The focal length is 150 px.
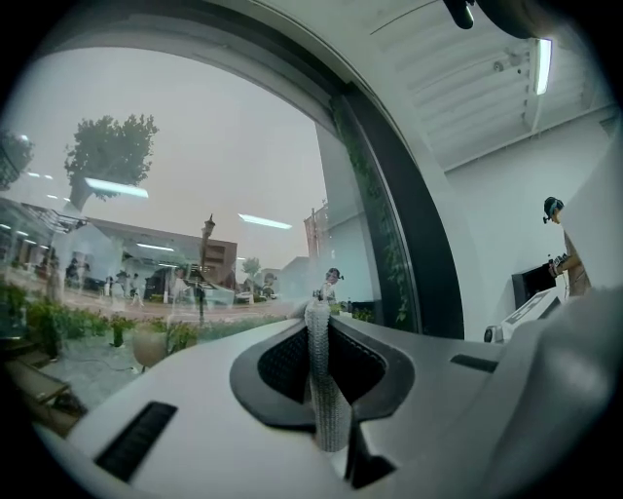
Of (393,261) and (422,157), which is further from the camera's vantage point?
(422,157)

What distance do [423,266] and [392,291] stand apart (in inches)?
4.80

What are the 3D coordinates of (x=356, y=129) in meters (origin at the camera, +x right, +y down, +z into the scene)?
(0.217, -0.591, 0.607)

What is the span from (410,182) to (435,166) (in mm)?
1231

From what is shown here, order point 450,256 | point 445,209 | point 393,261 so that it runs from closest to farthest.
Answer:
1. point 450,256
2. point 393,261
3. point 445,209

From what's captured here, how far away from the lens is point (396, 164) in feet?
1.465

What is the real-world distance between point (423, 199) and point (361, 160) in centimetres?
33.2

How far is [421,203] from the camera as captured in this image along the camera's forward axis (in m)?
0.376

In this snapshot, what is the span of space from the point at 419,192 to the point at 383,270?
27.4 centimetres

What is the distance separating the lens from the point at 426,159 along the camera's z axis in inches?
43.83

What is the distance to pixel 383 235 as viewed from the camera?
0.469 m

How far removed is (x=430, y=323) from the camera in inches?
12.15

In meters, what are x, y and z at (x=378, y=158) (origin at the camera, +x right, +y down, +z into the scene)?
(0.259, -0.353, 0.508)

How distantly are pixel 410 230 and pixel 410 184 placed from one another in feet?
0.507

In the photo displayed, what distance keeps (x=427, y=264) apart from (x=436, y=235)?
0.085 metres

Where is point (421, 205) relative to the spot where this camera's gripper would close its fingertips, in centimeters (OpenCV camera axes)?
(31.7, -17.9, 26.8)

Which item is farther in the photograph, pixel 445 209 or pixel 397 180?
pixel 445 209

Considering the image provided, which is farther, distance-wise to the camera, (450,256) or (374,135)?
(374,135)

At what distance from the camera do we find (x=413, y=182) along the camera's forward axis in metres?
0.399

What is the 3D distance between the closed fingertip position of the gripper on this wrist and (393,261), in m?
0.401

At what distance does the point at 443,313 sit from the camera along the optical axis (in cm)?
29.1

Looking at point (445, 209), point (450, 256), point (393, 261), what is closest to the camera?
point (450, 256)

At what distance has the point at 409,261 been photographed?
388mm

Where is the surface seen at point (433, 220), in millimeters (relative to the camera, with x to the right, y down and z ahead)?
(341, -74, 347)

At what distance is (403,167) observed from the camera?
1.401 feet
